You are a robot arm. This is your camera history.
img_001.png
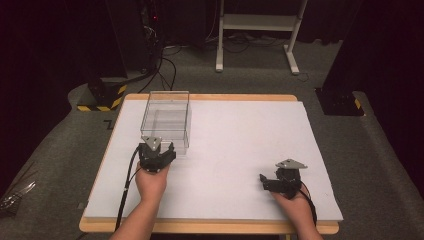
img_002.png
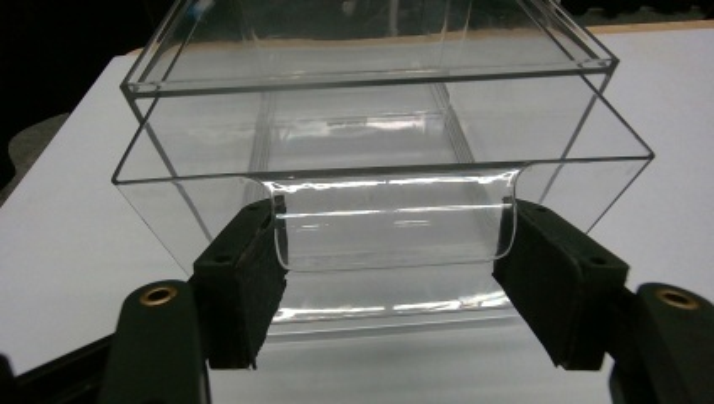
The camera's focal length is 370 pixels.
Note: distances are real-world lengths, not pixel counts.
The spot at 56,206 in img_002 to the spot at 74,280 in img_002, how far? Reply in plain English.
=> Approximately 6.8 centimetres.
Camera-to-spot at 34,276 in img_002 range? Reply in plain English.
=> That's 20.4 centimetres.
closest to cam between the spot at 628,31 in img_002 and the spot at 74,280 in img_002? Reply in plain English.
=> The spot at 74,280 in img_002.
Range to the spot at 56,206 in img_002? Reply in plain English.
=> Somewhere near 23.8 centimetres.
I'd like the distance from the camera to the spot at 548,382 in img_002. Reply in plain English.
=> Maybe 16.5 centimetres.
